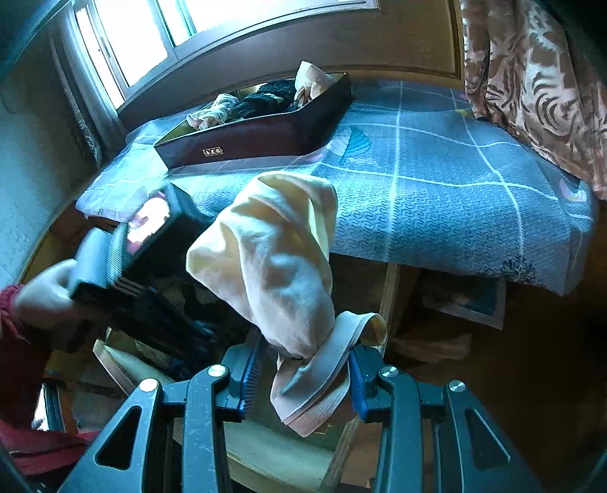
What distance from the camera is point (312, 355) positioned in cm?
9.5

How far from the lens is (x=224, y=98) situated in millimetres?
370

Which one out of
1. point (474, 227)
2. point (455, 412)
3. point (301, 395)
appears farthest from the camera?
point (474, 227)

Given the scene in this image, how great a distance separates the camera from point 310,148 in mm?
241

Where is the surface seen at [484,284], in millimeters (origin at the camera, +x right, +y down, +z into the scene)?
(379, 43, 377)

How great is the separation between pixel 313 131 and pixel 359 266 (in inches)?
7.59

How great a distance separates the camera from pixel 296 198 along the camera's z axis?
0.105m

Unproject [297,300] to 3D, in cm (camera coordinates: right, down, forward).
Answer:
(-0.2, 1.5, 9.4)

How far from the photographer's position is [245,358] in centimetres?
8.5

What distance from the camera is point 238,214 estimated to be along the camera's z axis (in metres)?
0.100

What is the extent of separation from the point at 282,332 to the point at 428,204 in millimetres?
136

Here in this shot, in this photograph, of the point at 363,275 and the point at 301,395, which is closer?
the point at 301,395

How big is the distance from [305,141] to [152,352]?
0.340m

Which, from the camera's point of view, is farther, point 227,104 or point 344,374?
point 227,104

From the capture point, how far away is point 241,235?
3.64 inches

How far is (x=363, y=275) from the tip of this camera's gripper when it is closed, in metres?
0.209

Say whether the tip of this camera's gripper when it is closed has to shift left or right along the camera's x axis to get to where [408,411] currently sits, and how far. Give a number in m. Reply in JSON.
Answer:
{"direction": "right", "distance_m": 0.031}

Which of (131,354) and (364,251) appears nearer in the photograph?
(364,251)

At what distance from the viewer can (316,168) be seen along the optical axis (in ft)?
0.673

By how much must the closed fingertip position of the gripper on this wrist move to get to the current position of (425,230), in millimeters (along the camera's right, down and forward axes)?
(83, -60, 14)

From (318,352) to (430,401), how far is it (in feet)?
0.167

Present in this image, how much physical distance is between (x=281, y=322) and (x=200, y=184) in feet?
0.709

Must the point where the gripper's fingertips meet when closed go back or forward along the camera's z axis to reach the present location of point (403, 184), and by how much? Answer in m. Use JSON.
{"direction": "forward", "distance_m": 0.041}

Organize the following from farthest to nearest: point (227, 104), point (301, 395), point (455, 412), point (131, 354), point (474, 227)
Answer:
point (227, 104) > point (131, 354) > point (474, 227) > point (301, 395) > point (455, 412)

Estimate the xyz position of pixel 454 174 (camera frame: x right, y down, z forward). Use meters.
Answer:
(0.141, -0.083, 0.171)

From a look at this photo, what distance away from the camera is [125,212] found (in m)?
0.296
